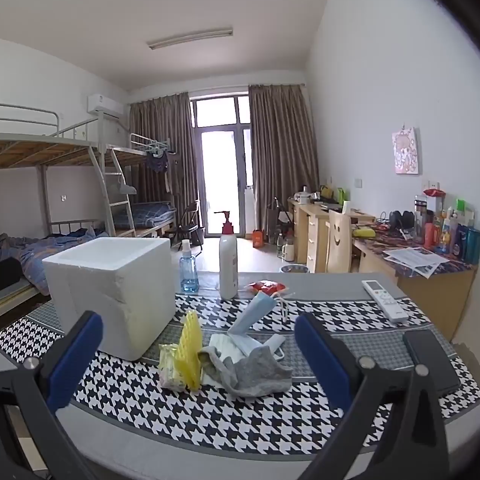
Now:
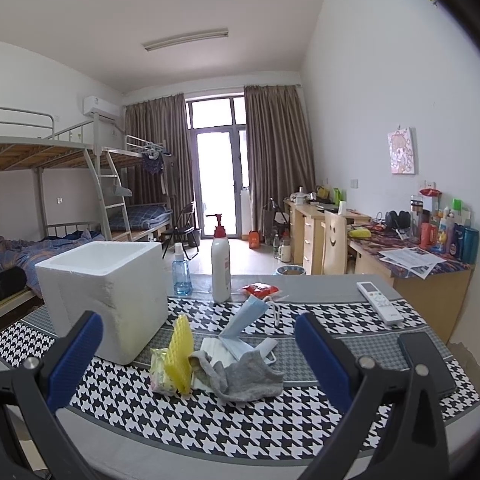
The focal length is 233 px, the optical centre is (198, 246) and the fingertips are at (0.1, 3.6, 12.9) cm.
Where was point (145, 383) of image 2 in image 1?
[154, 379]
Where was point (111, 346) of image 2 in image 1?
[118, 342]
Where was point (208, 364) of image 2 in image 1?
[218, 360]
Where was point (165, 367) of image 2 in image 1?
[176, 362]
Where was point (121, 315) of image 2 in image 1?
[130, 310]
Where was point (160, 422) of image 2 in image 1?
[170, 418]
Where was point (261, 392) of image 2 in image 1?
[271, 388]
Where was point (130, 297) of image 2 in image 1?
[140, 292]
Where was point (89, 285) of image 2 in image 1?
[99, 279]
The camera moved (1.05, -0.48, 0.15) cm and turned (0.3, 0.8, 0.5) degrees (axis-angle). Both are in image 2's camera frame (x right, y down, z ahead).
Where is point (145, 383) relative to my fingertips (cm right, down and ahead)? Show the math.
Same point in image 1: (154, 379)
Lens distortion: too large to triangulate
Depth: about 29.0 cm
Right of the camera: about -7.6 cm
Down from the camera: about 19.9 cm
From the fingertips = (right, down, depth) - fingertips = (-7.6, 19.9, 29.0) - (0.1, 3.6, 12.9) = (-7.7, 16.3, 16.1) cm
If I closed now, would that point be between the fingertips? no
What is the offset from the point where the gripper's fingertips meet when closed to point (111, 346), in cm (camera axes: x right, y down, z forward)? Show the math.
Same point in image 1: (118, 342)
Lens distortion: too large to triangulate
Depth: about 32.0 cm
Right of the camera: about -13.6 cm
Down from the camera: about 15.5 cm
From the fingertips = (right, down, depth) - fingertips = (-13.6, 15.5, 32.0) - (0.1, 3.6, 12.9) = (-13.7, 11.9, 19.1) cm
If I closed now, would that point be between the fingertips? no
